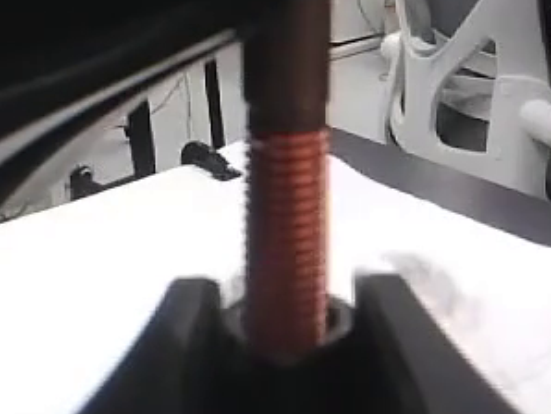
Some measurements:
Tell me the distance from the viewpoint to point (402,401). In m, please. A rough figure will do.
About 0.09 meters from the camera.

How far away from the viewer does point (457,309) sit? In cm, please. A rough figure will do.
Approximately 57 centimeters.

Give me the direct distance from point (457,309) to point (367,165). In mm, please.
It's about 253 millimeters.

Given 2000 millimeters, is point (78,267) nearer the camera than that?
Yes

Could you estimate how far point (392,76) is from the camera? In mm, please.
Maybe 1783 millimeters.

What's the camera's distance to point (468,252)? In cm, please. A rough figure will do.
64 centimeters from the camera.

